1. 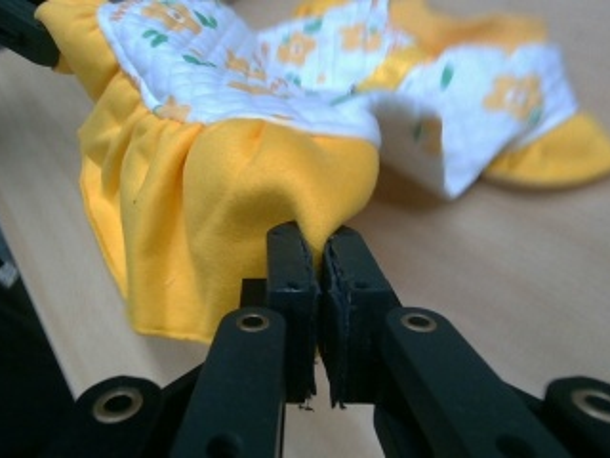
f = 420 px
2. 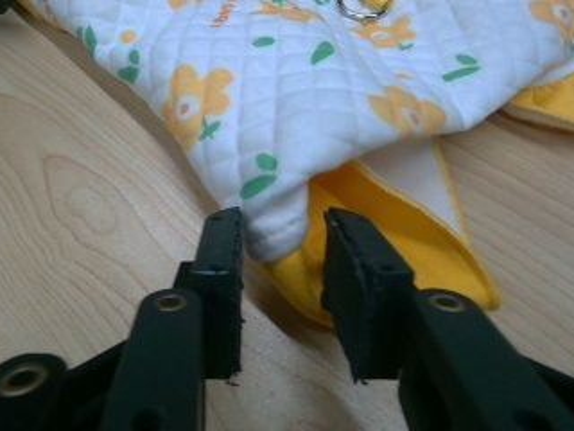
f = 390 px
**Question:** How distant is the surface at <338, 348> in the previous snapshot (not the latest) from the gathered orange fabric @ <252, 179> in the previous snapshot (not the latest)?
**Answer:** Roughly 45 millimeters

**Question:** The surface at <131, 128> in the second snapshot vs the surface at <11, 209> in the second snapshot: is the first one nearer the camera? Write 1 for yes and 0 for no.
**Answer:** 0

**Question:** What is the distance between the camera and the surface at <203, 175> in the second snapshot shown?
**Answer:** Roughly 101 millimeters

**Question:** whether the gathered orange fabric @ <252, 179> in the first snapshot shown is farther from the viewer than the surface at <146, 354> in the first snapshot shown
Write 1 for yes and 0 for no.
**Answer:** 0

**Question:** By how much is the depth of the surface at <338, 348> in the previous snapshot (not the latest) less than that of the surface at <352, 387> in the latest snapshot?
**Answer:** 28 millimeters

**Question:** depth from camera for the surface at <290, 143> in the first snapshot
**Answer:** Roughly 110 millimeters

